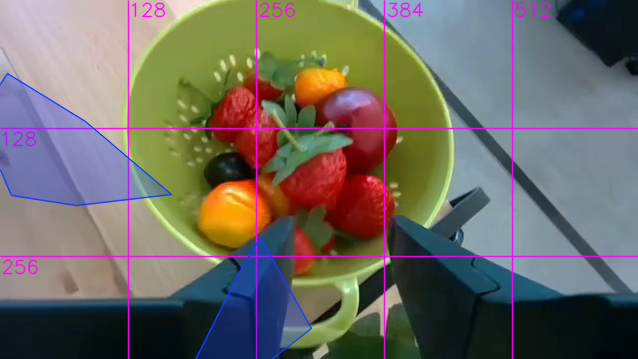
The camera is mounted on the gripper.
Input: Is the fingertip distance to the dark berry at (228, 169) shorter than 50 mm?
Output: no
